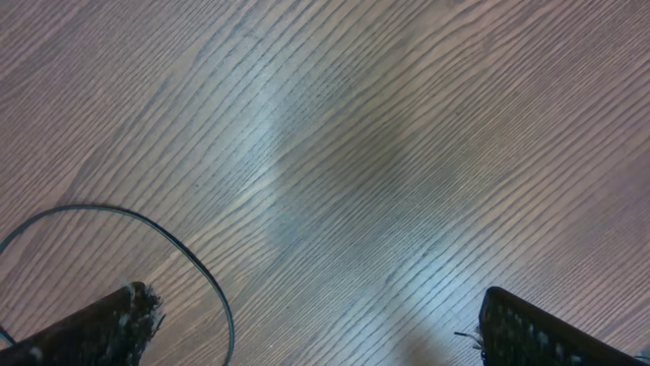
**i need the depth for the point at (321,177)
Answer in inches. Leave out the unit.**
12.5

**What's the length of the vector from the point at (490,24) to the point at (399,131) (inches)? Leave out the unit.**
4.9

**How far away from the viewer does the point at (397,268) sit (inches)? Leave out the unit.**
13.2

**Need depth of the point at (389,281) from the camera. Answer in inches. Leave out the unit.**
13.3

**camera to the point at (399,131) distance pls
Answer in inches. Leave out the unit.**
12.3

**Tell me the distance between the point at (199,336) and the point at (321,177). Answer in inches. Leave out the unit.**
8.3

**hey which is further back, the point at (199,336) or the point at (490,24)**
point at (199,336)

